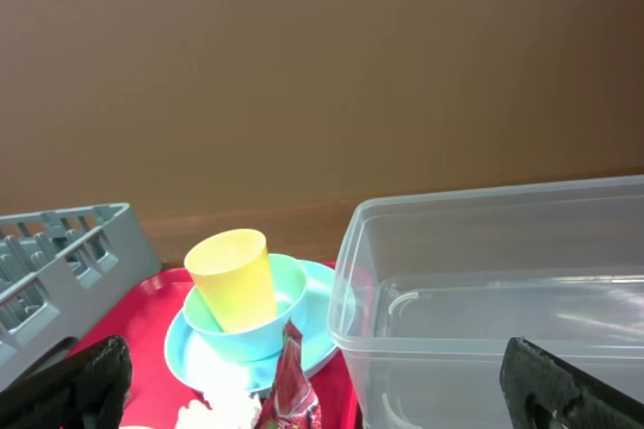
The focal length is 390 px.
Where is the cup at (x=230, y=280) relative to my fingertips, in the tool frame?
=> Left 7.2 cm / down 11.3 cm / forward 19.7 cm.
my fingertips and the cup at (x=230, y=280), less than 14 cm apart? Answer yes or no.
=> No.
